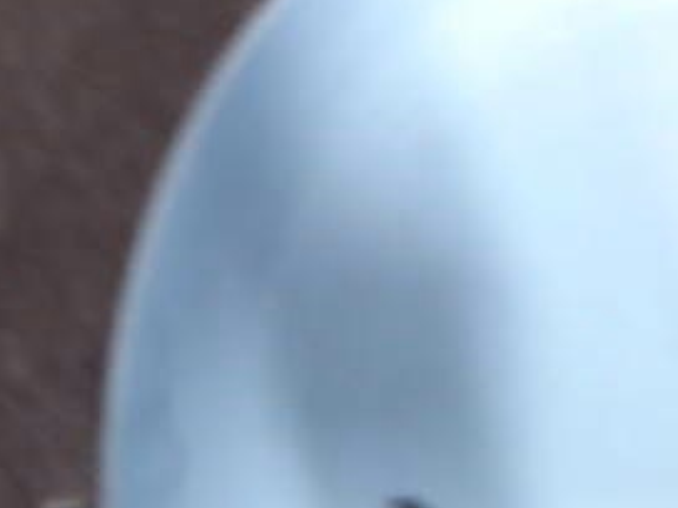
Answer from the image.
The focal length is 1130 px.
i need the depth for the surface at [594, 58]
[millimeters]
186 millimeters.
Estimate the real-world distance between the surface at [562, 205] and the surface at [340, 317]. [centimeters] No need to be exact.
4 centimeters.
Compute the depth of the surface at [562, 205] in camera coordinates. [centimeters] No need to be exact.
18 centimeters.
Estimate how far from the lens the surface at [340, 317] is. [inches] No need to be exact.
7 inches.
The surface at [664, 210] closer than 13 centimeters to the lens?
No.
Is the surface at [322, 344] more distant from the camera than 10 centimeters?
Yes.
